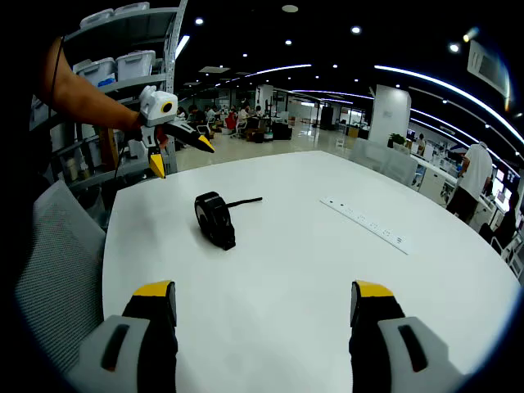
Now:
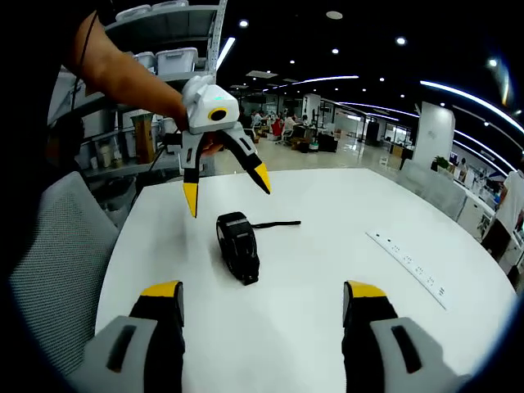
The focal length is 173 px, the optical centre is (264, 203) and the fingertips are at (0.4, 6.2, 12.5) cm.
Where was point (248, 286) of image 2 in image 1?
[228, 251]
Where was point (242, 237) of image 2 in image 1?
[219, 207]
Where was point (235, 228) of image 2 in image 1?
[212, 203]
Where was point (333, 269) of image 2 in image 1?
[300, 236]
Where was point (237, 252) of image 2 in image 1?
[216, 221]
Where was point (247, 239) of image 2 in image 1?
[223, 209]
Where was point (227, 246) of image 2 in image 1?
[206, 220]
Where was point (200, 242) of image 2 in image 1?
[181, 226]
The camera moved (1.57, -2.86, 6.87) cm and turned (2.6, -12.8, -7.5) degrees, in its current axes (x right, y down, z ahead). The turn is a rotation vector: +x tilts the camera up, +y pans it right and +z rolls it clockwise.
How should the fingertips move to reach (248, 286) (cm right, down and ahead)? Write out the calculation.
Match in image 1: (228, 251)
Lens distortion: too large to triangulate
Estimated depth ≈ 24.0 cm
Right of the camera ≈ -2.4 cm
Down from the camera ≈ 12.7 cm
Offset = (right, down, depth) - fingertips = (-2.4, 12.7, 24.0) - (0.4, 6.2, 12.5) = (-2.8, 6.5, 11.5) cm
Between the fingers? no
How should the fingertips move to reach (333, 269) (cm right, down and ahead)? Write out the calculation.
Match in image 1: (300, 236)
Lens distortion: too large to triangulate
Estimated depth ≈ 27.4 cm
Right of the camera ≈ 12.3 cm
Down from the camera ≈ 11.8 cm
Offset = (right, down, depth) - fingertips = (12.3, 11.8, 27.4) - (0.4, 6.2, 12.5) = (11.9, 5.6, 14.9) cm
Between the fingers? no
